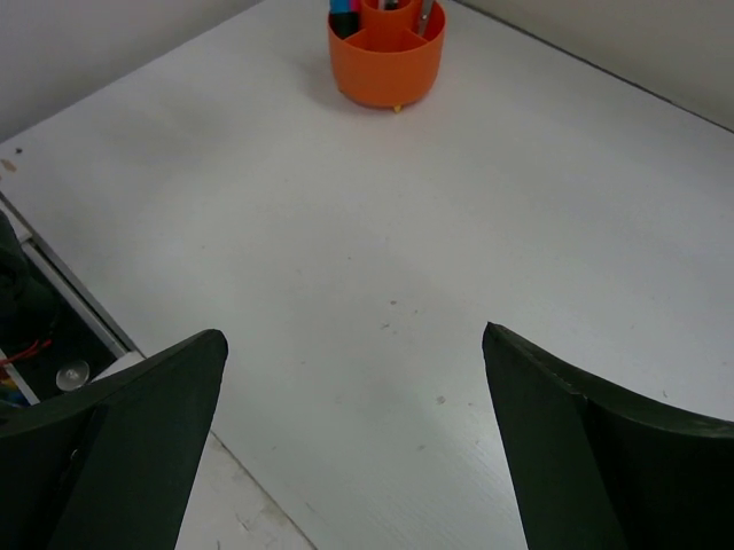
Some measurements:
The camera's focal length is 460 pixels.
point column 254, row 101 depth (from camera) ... 620mm
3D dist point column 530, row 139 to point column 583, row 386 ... 555mm
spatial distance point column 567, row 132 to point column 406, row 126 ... 210mm
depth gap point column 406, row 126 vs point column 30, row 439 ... 530mm
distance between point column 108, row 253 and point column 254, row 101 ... 281mm
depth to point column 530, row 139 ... 582mm
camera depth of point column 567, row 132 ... 589mm
